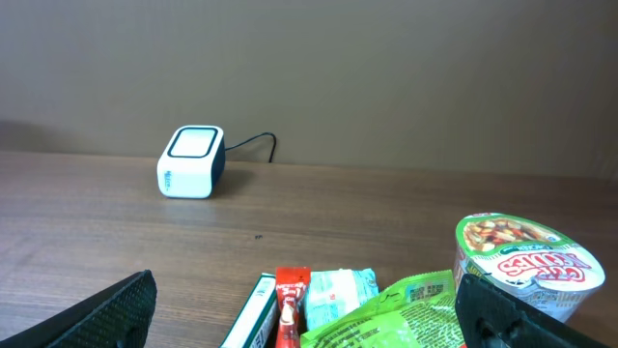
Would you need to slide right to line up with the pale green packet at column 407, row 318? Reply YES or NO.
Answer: YES
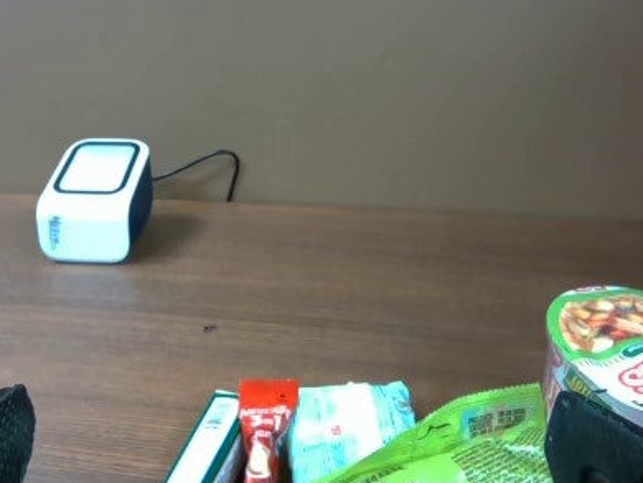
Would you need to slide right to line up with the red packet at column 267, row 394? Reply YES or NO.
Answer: NO
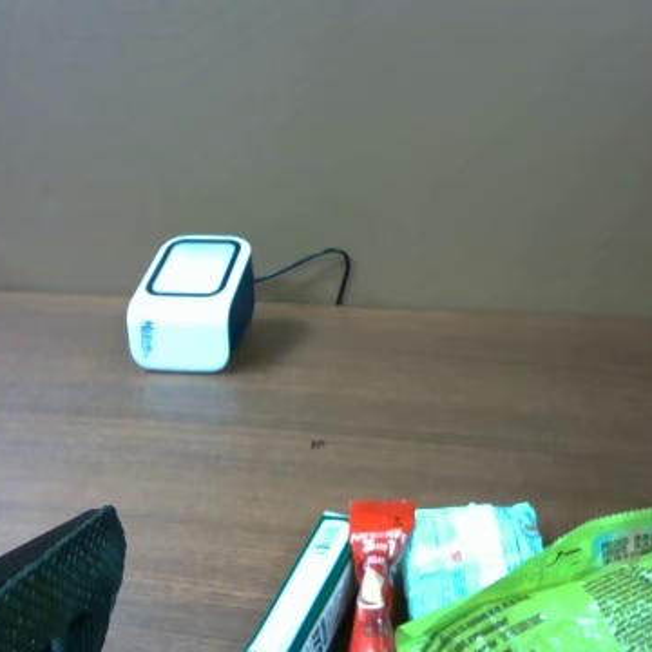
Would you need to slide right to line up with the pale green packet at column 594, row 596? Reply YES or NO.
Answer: YES
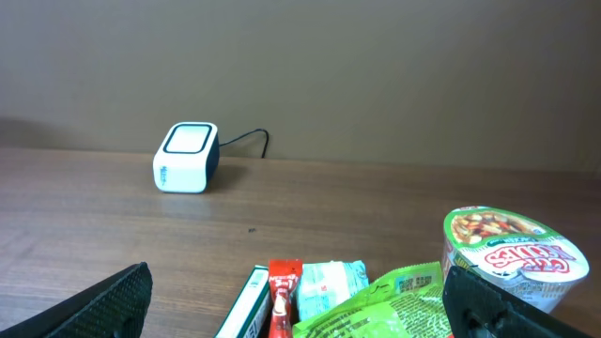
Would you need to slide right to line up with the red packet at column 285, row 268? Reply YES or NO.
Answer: NO
